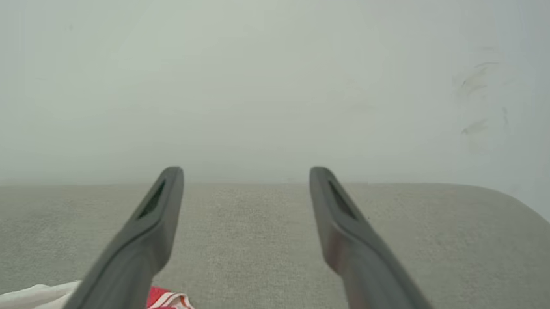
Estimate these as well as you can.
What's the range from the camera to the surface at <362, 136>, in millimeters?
659
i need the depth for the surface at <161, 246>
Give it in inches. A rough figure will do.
3
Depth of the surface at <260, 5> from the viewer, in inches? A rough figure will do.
22
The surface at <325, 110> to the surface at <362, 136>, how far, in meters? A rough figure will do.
0.09
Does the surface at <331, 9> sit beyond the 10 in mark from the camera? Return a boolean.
True
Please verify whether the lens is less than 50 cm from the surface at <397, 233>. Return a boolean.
True
